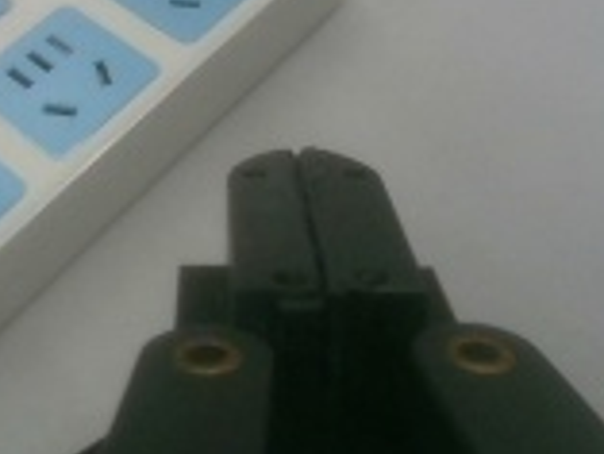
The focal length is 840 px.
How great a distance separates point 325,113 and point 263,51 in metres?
0.024

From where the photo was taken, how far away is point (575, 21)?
244mm

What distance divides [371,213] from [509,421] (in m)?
0.040

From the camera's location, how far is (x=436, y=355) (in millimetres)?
76

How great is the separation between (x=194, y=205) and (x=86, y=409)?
56mm

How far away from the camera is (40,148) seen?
0.179m

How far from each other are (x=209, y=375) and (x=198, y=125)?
0.144 metres

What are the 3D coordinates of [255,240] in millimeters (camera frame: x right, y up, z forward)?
(-5, -1, 94)

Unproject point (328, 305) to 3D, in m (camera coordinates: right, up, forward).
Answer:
(0.002, -0.008, 0.084)

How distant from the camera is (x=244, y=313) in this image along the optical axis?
85 mm

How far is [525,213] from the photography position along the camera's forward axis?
0.213m

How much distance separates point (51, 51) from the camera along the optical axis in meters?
0.192

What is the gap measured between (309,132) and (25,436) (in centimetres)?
10.2

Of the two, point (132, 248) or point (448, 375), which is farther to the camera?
point (132, 248)

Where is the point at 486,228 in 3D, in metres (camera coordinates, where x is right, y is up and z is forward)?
(0.044, 0.000, 0.210)

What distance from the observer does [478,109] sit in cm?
22.7

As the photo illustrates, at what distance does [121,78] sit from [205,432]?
0.139 m

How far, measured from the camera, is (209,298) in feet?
0.299

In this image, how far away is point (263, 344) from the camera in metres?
0.077

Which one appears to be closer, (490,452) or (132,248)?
(490,452)

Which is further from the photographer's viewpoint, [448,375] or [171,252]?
[171,252]
